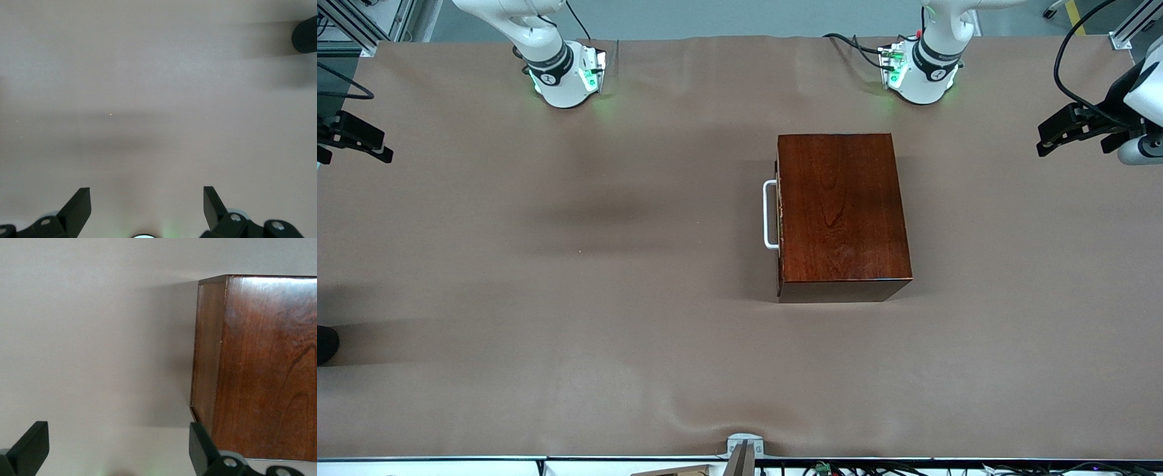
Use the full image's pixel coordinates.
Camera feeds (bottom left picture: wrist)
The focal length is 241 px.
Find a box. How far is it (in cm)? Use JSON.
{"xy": [268, 367], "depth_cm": 42.2}
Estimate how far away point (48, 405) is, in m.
0.690
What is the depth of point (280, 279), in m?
0.392
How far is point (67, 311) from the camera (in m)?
0.632
